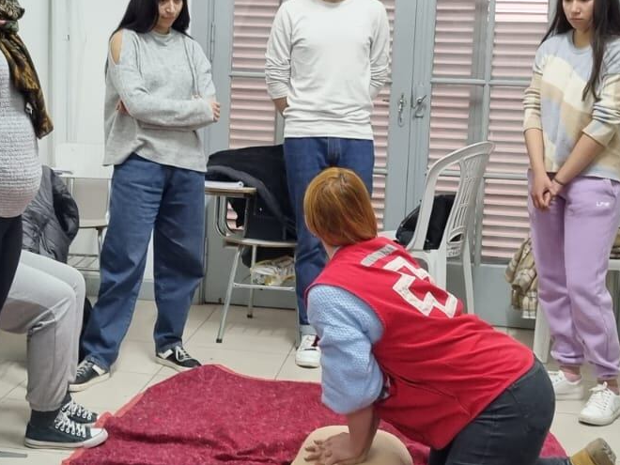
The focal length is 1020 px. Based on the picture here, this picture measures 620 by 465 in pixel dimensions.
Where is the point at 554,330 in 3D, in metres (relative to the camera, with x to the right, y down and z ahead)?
(0.86, 0.35, 3.80)

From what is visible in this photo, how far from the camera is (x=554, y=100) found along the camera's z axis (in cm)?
368

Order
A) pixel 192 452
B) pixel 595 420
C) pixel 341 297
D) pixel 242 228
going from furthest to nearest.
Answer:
pixel 242 228 → pixel 595 420 → pixel 192 452 → pixel 341 297

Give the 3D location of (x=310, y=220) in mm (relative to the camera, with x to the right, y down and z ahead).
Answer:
(-3, -29, 2394)

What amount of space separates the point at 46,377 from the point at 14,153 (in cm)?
94

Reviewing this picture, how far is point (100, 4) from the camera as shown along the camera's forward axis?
4.84 m

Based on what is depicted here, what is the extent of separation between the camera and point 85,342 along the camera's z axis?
3.79 m

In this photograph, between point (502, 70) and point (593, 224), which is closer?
point (593, 224)

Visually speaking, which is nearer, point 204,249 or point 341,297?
point 341,297

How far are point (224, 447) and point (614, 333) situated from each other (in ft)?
4.86

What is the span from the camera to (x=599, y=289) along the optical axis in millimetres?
3657

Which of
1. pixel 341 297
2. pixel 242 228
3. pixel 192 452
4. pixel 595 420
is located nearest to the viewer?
pixel 341 297

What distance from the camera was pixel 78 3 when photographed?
15.9ft

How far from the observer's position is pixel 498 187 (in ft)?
15.6

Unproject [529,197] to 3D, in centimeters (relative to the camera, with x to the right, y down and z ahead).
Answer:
(85, -14, 415)

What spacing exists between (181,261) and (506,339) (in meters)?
1.74

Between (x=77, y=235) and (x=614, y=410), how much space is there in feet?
7.50

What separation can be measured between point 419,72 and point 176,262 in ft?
5.04

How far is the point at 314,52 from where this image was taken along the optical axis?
159 inches

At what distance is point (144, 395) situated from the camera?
11.4ft

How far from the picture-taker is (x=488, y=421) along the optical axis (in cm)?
239

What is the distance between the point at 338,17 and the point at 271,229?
0.95 m
